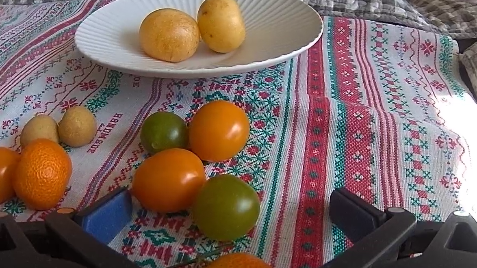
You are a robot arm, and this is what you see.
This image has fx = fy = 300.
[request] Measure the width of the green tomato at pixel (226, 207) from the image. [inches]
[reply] Close to 1.1 in.
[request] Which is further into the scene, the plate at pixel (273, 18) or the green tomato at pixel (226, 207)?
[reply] Looks like the plate.
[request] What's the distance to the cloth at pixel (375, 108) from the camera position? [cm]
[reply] That's 19.2 cm.
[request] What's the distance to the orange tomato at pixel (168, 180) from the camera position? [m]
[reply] 0.134 m, roughly.
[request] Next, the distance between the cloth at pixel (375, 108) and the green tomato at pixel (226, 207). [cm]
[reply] Roughly 13.1 cm.
